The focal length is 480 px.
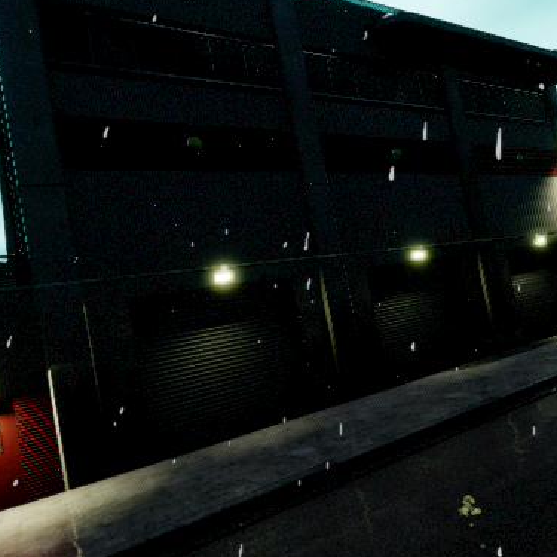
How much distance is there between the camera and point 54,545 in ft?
27.5

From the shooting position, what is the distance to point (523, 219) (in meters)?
21.4

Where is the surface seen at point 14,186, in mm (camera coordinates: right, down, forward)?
(-9917, -3500, 20177)

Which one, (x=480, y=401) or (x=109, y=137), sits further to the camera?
(x=109, y=137)

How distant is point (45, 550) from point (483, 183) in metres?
19.9

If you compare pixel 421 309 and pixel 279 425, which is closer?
pixel 279 425

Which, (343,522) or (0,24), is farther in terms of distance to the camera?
(0,24)

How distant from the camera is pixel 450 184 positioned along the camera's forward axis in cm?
1959

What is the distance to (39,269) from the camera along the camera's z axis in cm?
1256

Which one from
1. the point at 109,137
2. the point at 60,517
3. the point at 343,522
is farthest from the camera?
the point at 109,137

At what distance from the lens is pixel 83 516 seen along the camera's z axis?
9633mm

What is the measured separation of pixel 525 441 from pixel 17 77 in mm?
14579

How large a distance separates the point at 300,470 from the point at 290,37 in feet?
47.3

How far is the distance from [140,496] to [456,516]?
21.3ft

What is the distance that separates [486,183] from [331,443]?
15.3 m

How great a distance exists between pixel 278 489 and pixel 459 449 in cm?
366

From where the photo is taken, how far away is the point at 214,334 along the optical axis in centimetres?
1460

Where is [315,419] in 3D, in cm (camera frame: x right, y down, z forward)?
(117, 413, 1375)

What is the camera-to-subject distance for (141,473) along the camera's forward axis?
12047 mm

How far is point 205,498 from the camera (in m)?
8.94

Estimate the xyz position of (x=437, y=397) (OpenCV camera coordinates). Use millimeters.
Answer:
(4621, 3432, 13050)

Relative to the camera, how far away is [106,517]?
30.2 feet

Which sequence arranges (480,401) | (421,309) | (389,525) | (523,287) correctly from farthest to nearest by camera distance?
(523,287), (421,309), (480,401), (389,525)
